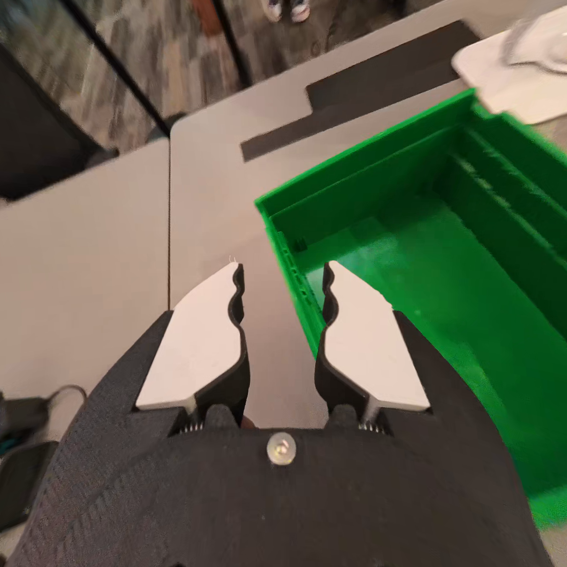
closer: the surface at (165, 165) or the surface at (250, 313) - The surface at (250, 313).
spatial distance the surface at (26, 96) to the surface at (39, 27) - 465.0 cm.
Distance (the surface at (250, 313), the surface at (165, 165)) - 35.3 cm.
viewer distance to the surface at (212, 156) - 42.1 cm.
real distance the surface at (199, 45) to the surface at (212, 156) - 237.6 cm.
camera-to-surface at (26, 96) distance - 61.5 cm.
